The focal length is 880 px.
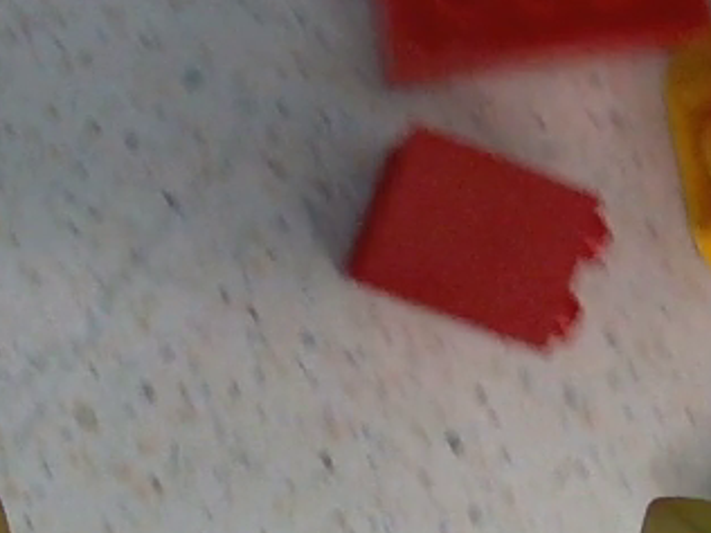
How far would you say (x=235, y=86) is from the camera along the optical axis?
18.8cm

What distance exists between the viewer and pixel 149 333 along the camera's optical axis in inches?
7.34

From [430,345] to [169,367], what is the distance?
0.056 m

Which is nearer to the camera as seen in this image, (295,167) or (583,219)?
(583,219)

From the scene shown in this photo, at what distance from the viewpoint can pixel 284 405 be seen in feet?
0.621

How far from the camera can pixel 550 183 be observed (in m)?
0.163

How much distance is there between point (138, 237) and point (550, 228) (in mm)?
85

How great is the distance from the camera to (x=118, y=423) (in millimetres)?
186

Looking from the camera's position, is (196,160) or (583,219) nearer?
(583,219)

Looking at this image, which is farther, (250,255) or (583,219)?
(250,255)

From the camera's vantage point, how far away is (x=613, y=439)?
0.646ft

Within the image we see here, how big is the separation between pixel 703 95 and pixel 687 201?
0.079 feet

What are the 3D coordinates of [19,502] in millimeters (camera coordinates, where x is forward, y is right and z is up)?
(184, -71, -50)

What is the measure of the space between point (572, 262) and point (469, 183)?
0.95 inches

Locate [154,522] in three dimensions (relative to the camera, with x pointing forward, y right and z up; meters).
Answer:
(0.187, -0.043, -0.054)

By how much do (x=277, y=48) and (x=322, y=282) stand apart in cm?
5.2

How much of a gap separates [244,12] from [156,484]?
104 millimetres

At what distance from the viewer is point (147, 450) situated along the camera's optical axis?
0.612 ft

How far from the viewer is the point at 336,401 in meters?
0.191

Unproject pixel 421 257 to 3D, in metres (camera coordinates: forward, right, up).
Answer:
(0.161, 0.012, 0.002)

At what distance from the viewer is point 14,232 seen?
183mm
